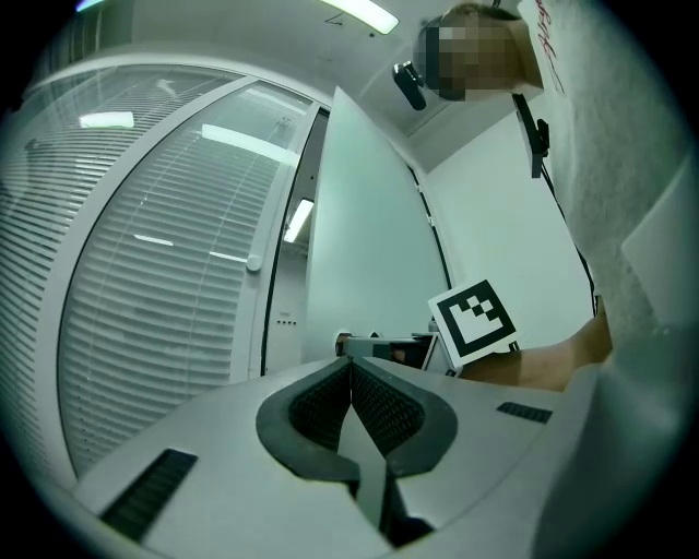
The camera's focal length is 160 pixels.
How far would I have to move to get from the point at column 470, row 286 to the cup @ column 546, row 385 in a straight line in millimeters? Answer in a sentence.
I can't spot any cup.
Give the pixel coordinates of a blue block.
I can't spot any blue block.
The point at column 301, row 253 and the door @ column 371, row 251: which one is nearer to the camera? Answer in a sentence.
Pretty sure it's the door @ column 371, row 251.
